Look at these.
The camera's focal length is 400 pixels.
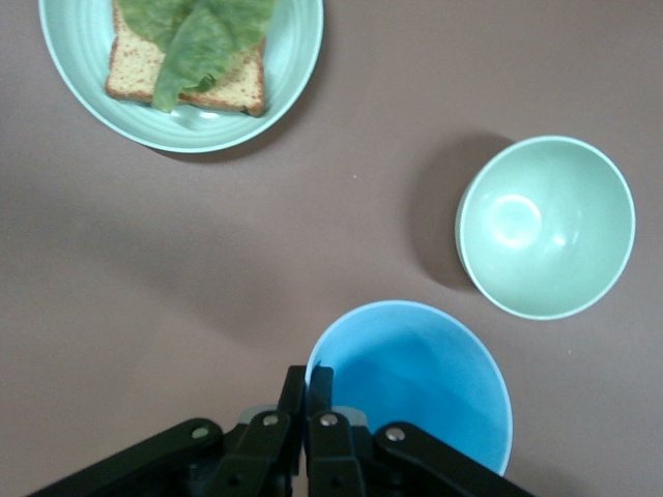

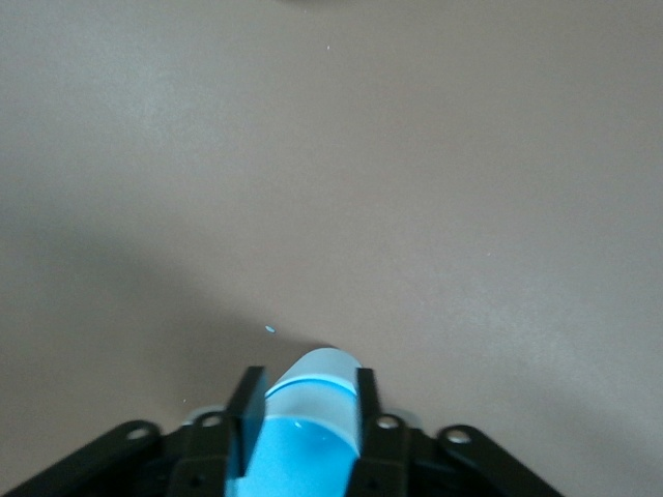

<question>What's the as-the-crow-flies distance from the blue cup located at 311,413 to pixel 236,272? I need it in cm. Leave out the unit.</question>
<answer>16.9</answer>
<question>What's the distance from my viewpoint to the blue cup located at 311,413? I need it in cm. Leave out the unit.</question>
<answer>15.0</answer>
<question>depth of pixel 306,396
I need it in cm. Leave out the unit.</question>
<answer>16.5</answer>
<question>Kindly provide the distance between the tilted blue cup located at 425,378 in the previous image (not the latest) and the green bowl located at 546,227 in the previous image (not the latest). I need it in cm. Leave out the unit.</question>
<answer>22.2</answer>
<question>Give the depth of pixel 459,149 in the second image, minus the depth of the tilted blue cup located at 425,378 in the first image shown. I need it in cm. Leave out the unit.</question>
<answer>12.8</answer>
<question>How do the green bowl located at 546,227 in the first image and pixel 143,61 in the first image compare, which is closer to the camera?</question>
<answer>pixel 143,61 in the first image</answer>
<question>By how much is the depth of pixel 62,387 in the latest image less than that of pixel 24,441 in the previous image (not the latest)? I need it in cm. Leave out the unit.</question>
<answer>4.7</answer>
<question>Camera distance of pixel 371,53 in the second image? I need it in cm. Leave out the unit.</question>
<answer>31.3</answer>
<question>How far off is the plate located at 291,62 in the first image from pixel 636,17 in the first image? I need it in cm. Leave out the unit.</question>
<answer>29.3</answer>
